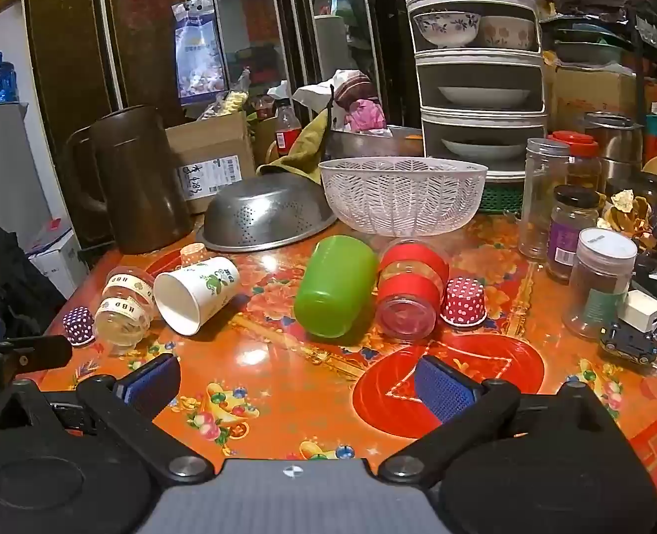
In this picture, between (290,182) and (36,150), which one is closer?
(290,182)

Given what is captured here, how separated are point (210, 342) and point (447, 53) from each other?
0.519 m

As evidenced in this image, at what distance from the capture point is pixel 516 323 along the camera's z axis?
0.327 m

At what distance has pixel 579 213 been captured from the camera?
328 mm

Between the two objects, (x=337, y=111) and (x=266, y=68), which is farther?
(x=266, y=68)

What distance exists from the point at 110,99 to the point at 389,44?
96.9 centimetres

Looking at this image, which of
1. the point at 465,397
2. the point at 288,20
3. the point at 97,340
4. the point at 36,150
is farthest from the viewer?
the point at 36,150

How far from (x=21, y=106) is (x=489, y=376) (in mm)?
2072

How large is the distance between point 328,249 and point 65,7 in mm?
1289

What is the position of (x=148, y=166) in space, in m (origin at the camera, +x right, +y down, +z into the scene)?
(-0.306, -0.174, 0.564)

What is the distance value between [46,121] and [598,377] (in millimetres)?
1508

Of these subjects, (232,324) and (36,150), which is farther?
(36,150)

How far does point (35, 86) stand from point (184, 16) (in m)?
0.582

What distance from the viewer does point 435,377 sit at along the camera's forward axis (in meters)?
0.115

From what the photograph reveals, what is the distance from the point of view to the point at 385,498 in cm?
4.9

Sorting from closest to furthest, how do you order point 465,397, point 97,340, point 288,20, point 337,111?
point 465,397
point 97,340
point 337,111
point 288,20

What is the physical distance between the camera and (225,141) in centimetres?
69.7

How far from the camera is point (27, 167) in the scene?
128.4 centimetres

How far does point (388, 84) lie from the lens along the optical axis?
3.853 feet

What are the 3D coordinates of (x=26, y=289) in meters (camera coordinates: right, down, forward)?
(-0.897, 0.068, 0.830)

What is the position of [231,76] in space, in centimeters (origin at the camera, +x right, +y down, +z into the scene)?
(-29.2, -59.9, 101.5)

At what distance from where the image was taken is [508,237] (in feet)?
1.588

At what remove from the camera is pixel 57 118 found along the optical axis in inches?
36.92
